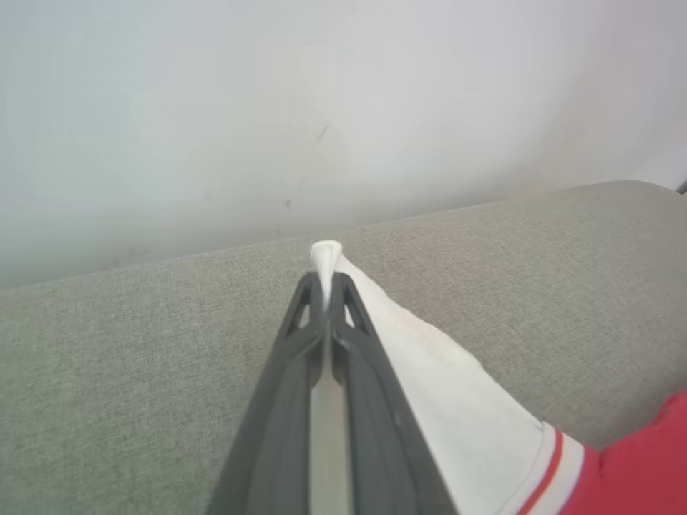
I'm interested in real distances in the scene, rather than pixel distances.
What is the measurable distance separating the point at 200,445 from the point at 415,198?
440 mm

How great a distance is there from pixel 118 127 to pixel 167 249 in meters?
0.14

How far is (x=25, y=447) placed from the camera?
11.5cm

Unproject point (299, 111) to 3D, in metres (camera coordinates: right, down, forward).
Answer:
(-0.043, -0.144, 0.343)

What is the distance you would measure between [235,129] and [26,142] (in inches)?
6.53

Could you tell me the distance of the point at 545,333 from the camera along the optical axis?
9.97 inches

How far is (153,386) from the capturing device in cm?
14.8

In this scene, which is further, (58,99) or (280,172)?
(280,172)

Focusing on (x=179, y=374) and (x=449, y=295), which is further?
(x=449, y=295)

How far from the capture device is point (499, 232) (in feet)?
1.05

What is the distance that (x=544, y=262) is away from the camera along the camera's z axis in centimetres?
32.9

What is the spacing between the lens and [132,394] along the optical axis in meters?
0.14

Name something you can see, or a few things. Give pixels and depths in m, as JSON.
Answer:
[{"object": "pale wall", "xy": [212, 107], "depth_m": 0.298}]

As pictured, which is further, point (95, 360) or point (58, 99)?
point (58, 99)

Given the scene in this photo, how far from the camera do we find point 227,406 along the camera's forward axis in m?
0.15

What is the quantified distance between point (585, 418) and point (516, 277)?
0.402 ft

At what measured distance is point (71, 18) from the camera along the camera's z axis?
213mm

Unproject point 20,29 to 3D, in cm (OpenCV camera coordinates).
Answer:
(-20.9, -15.0, 20.2)
